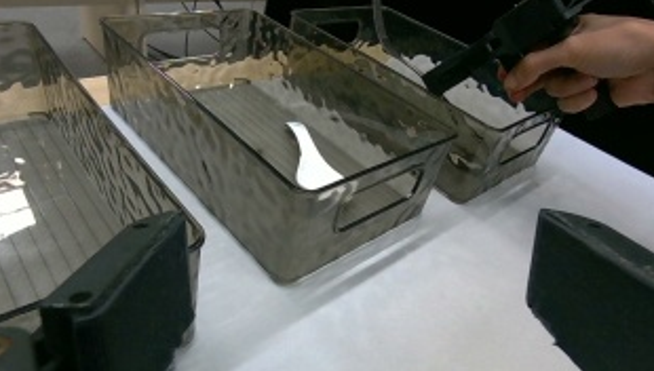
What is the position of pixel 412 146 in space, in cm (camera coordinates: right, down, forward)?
(6.7, -3.0, 36.1)

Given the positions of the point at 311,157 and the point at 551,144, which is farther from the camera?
the point at 551,144

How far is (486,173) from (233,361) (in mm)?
258

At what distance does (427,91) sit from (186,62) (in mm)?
231

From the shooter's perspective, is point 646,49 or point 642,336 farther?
point 646,49

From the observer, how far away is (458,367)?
0.260 metres

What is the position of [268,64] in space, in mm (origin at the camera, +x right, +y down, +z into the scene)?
(-59, -123, 467)

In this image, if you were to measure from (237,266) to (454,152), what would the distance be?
203 millimetres

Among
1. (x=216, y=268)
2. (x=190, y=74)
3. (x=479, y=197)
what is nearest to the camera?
(x=216, y=268)

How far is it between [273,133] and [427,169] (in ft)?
0.528

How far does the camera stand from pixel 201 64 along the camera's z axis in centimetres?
45.7

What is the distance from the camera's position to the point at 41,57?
33.3cm

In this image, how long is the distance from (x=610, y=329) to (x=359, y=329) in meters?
0.204

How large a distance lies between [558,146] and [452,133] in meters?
0.274

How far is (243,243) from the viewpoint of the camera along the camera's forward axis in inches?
11.74

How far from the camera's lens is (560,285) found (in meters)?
0.088

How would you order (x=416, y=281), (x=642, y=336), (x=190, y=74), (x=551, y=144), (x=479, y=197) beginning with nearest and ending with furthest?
(x=642, y=336) < (x=416, y=281) < (x=479, y=197) < (x=190, y=74) < (x=551, y=144)

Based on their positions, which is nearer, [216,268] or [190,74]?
[216,268]

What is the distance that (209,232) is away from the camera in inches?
12.08

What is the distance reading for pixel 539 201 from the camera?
1.406 feet

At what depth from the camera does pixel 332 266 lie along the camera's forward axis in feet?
0.998

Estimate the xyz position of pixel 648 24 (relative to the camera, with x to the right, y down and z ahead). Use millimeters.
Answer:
(222, -111, 318)

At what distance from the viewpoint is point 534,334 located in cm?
29.3
